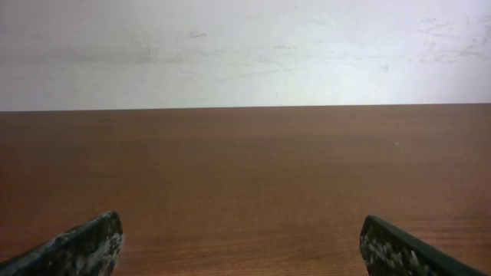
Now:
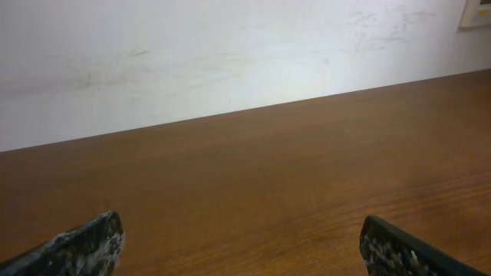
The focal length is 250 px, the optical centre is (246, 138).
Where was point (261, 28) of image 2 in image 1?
[323, 25]
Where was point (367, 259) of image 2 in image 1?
on the gripper
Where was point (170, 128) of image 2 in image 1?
[214, 113]
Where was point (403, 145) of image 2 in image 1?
[463, 170]
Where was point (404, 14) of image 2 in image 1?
[489, 26]
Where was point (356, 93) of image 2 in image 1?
[412, 107]
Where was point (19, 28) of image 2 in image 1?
[97, 0]
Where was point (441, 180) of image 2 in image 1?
out of view
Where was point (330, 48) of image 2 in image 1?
[392, 55]
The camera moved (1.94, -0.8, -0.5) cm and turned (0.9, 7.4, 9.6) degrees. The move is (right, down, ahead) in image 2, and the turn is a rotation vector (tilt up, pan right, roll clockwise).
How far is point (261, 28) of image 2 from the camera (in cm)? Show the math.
In image 1: (323, 25)
Lens distortion: small
Without the rotation = (323, 25) rotated by (-0.9, -7.4, -9.6) degrees = (270, 24)
Parallax in x = 270 − 261 = 9 px, too small to triangulate
Depth by eye ≈ 57.3 cm
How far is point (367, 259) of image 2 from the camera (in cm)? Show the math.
In image 1: it moves with the camera, so can't triangulate
Depth by eye ≈ 9.1 cm
